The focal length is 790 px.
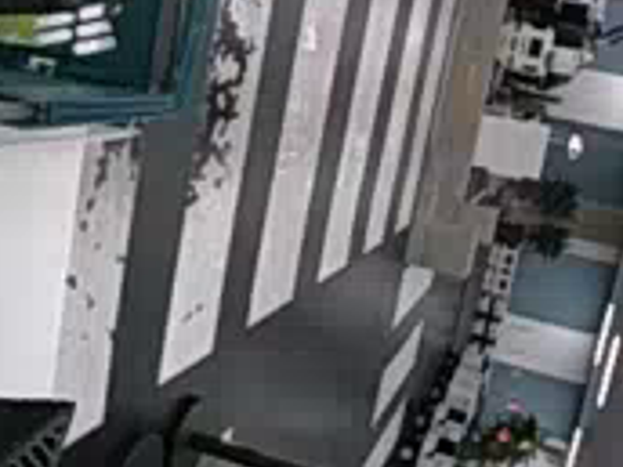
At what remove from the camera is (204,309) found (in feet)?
9.41

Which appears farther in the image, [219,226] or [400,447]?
[400,447]

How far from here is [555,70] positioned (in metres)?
9.41

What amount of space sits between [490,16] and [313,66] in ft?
15.00

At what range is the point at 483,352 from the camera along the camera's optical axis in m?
13.80

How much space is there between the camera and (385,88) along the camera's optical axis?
4598mm

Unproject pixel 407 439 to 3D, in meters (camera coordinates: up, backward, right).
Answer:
(-2.527, -9.663, 1.185)

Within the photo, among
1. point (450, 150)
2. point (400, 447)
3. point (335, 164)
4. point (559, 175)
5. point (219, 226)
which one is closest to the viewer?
point (219, 226)

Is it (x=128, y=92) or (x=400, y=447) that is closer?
(x=128, y=92)

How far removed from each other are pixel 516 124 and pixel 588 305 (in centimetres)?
657.4

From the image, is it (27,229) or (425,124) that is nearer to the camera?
(27,229)

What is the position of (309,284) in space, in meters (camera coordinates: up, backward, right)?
(-0.259, -4.071, -0.004)

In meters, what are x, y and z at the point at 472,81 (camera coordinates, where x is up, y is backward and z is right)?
(1.427, -7.244, 1.512)

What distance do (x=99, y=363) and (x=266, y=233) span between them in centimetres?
117.2

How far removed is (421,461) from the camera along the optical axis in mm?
9410

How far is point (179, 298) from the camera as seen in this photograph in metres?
2.65

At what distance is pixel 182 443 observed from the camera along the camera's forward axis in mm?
2905

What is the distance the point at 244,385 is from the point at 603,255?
37.878 ft

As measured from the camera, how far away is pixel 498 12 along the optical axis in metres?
7.66

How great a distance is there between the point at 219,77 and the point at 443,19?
3.69m

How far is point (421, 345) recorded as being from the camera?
9.27 m

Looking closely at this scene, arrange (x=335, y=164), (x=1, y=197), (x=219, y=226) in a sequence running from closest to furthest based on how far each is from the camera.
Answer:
(x=1, y=197)
(x=219, y=226)
(x=335, y=164)

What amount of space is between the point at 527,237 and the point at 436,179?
7.64m
